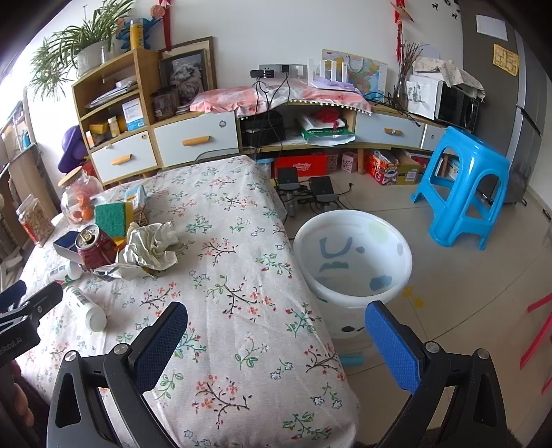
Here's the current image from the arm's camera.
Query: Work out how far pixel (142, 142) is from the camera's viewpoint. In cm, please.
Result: 73.7
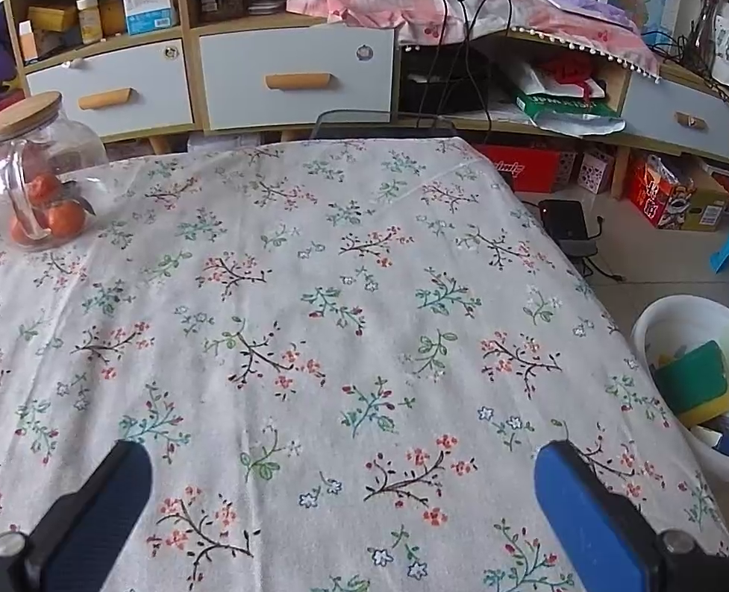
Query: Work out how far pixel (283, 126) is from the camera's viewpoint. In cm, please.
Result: 86.1
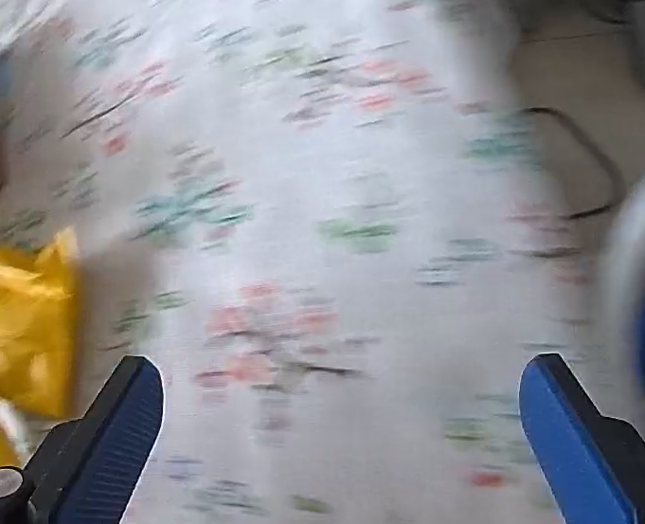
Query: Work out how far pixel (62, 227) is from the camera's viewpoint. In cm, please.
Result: 24.0
